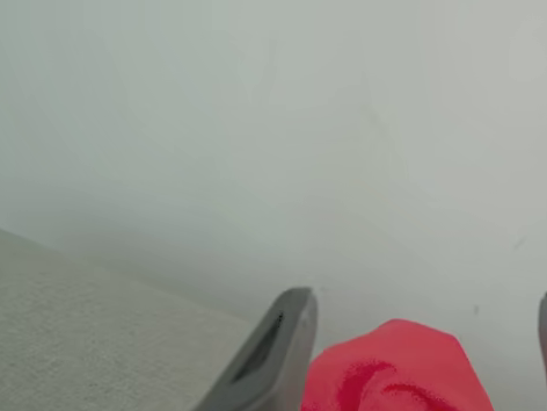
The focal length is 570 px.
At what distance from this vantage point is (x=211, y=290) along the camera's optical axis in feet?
2.43

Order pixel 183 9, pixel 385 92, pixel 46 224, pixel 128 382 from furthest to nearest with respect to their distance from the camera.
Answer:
pixel 46 224, pixel 183 9, pixel 385 92, pixel 128 382

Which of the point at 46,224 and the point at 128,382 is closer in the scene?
the point at 128,382

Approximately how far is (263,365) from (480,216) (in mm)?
449

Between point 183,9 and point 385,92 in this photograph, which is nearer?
point 385,92

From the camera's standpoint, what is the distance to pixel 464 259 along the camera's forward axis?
0.53 m

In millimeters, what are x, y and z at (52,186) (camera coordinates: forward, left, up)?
(812, 267, 23)

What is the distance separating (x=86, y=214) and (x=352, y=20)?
1.516 ft

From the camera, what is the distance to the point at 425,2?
450 mm

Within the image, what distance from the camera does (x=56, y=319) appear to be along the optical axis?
40.9cm

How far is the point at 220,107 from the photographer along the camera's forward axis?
0.61 metres

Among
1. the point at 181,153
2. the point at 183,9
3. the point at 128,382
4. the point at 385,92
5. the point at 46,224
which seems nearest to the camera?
the point at 128,382

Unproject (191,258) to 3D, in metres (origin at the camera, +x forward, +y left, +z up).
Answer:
(0.736, 0.093, -0.064)

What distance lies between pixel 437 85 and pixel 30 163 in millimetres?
551

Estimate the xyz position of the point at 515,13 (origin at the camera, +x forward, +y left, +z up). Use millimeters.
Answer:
(413, -182, 150)

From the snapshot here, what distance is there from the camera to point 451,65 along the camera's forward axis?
0.46 meters

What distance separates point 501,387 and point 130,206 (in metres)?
0.48

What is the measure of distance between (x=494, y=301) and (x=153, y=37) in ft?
1.40

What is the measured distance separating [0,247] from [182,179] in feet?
0.74

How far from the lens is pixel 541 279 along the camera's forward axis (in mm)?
488

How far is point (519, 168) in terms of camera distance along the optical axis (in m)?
0.46

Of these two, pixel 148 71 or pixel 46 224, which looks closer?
pixel 148 71

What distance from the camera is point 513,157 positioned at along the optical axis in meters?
0.46
